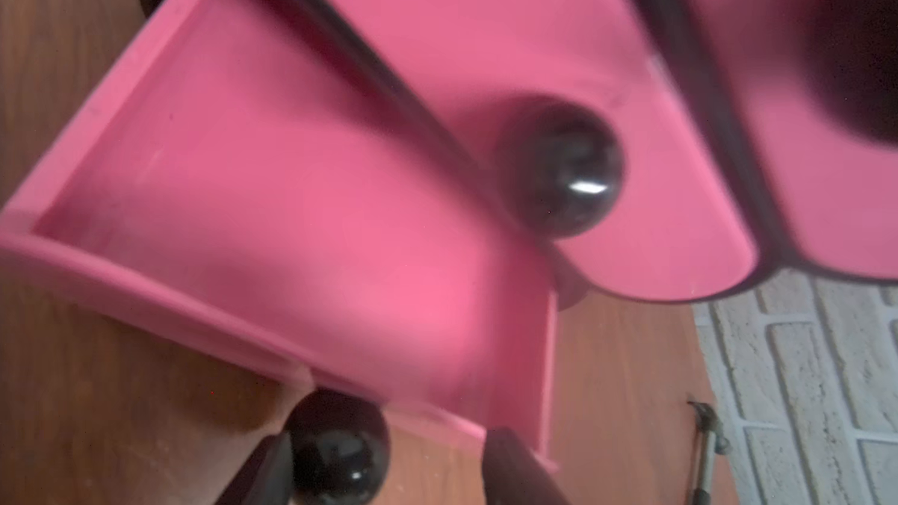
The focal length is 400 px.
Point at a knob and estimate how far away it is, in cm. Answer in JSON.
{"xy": [339, 457], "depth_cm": 8.9}
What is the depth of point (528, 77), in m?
0.09
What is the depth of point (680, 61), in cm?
7.8
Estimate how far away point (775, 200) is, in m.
0.09
